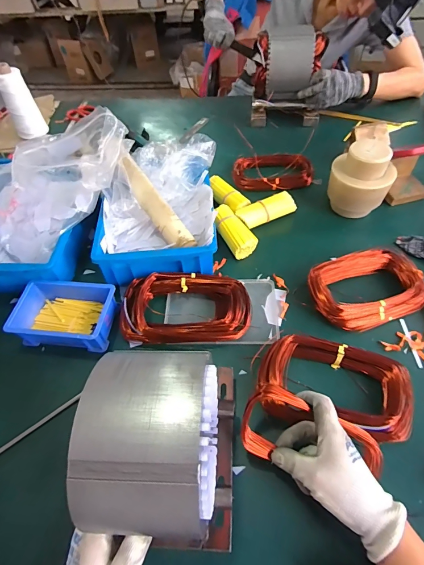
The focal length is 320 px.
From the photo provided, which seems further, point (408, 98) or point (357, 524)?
point (408, 98)

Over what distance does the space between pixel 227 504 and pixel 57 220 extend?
1.647 ft

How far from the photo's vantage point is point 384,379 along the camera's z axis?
0.43 meters

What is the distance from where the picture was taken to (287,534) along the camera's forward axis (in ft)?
1.19

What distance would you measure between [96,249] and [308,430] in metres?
0.40

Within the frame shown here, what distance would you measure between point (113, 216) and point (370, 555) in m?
0.57

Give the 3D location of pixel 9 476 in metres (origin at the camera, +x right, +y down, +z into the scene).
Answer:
(-0.256, 0.246, 0.405)

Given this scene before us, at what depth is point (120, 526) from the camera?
0.823ft

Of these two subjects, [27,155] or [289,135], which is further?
[289,135]

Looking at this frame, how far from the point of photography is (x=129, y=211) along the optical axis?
582 mm

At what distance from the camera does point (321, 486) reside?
12.65 inches

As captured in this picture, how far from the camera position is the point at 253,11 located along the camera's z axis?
125.3 centimetres

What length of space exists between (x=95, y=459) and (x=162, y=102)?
1.06 meters

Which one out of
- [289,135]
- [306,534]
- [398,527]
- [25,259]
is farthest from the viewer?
[289,135]

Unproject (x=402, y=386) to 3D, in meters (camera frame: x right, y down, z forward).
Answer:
(0.246, 0.134, 0.413)

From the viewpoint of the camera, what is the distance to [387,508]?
0.30m

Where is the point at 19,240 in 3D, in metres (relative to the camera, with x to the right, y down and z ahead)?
(-0.342, -0.074, 0.566)

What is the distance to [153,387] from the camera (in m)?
0.27

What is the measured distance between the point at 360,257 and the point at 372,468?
1.035ft

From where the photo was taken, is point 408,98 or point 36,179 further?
point 408,98

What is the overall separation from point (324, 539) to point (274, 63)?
0.91m

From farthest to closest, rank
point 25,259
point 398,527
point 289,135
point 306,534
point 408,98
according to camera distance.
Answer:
point 408,98, point 289,135, point 25,259, point 306,534, point 398,527

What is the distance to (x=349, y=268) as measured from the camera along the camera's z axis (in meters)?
0.54
